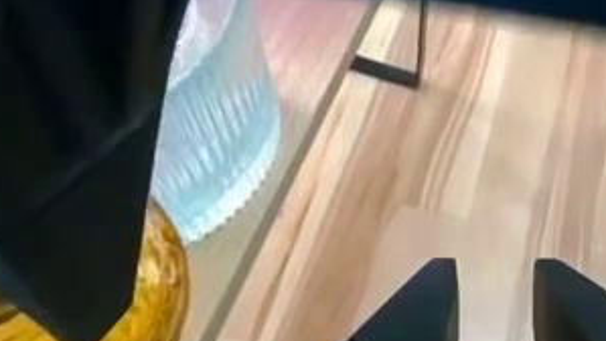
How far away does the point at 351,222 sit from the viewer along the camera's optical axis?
1.218 ft

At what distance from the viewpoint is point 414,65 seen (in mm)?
417

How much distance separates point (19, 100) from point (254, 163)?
13.9 cm

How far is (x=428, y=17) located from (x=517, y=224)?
0.159 metres

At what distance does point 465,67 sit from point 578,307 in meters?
0.351

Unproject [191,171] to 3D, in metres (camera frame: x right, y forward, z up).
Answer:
(-0.029, 0.190, 0.000)

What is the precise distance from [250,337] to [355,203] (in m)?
0.092

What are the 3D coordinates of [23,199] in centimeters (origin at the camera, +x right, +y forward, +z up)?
(-3.1, 8.2, -0.3)

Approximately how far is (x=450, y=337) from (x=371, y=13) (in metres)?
0.202

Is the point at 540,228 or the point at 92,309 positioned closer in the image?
the point at 92,309

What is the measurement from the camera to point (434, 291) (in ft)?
0.288

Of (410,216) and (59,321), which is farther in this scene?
(410,216)

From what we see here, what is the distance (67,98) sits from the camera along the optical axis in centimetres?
8.0

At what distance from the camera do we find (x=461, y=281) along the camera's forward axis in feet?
1.137

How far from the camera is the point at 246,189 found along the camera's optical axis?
217 mm

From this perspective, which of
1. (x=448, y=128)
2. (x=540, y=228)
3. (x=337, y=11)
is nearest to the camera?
(x=337, y=11)

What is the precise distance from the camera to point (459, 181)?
14.77 inches

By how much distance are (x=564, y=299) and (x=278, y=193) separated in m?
0.148

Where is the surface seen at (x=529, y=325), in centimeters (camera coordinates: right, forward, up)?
(11.9, 33.0, -8.2)

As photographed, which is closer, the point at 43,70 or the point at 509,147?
the point at 43,70

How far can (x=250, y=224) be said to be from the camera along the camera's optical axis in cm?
21.7

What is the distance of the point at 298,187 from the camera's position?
38.6 centimetres

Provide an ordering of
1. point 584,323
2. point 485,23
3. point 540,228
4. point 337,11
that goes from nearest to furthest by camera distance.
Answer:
1. point 584,323
2. point 337,11
3. point 540,228
4. point 485,23
